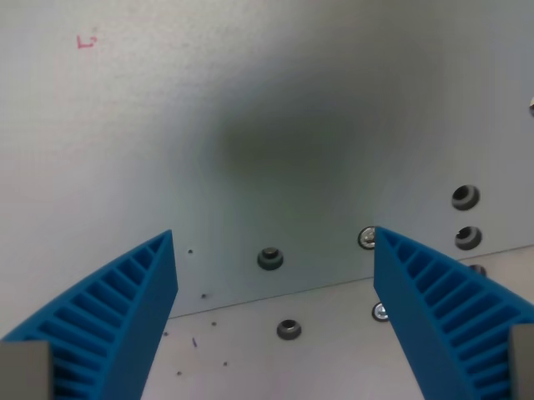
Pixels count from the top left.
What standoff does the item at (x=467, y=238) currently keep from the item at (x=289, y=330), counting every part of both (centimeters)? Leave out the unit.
12.5
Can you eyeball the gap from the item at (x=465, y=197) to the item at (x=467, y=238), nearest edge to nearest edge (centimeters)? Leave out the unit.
1.3
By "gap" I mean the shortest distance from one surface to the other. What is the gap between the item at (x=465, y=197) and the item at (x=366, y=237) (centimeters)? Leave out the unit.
5.3
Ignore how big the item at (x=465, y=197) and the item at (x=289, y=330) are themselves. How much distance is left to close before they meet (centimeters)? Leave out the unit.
13.8
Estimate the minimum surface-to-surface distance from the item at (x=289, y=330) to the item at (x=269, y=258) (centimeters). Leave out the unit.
4.3
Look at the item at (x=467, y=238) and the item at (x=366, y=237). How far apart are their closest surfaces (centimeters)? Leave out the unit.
5.5
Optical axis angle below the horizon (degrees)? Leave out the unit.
68
